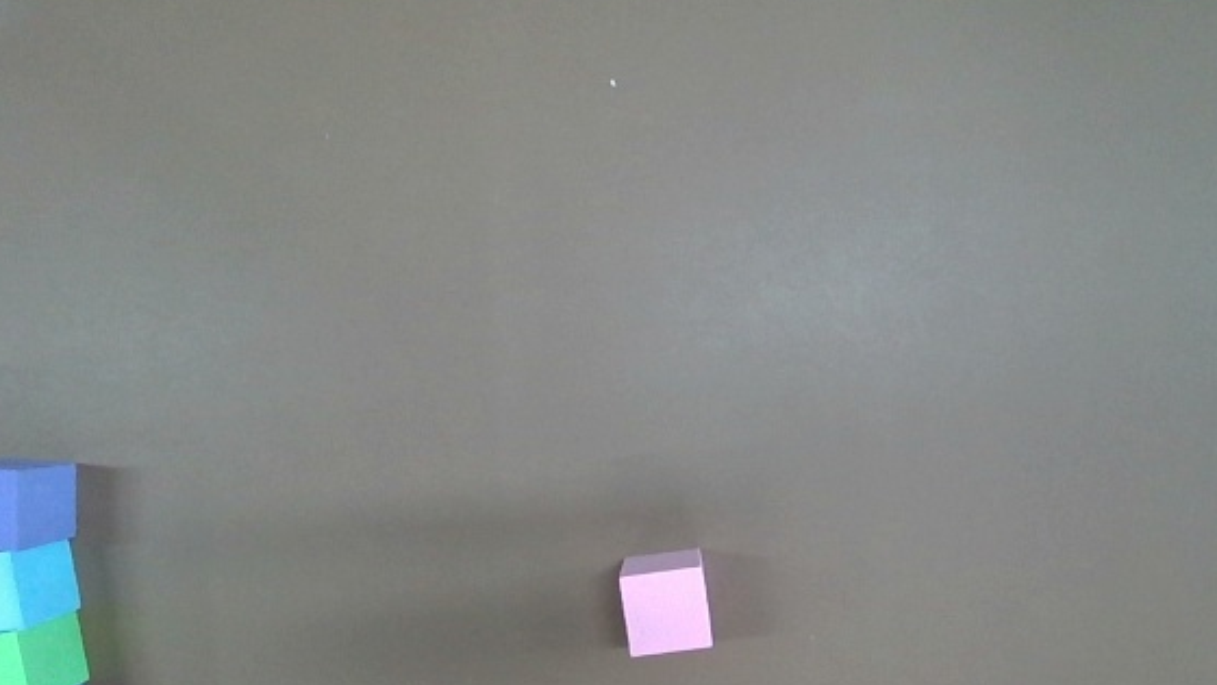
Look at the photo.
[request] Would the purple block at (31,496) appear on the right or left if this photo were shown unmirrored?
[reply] Left.
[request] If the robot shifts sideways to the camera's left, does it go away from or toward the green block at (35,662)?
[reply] Toward.
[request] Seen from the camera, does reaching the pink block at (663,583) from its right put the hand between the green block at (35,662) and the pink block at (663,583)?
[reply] No.
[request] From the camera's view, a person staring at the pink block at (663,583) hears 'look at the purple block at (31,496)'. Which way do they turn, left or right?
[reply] Left.
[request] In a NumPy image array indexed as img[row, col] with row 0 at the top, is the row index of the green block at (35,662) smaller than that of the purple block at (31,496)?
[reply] No.
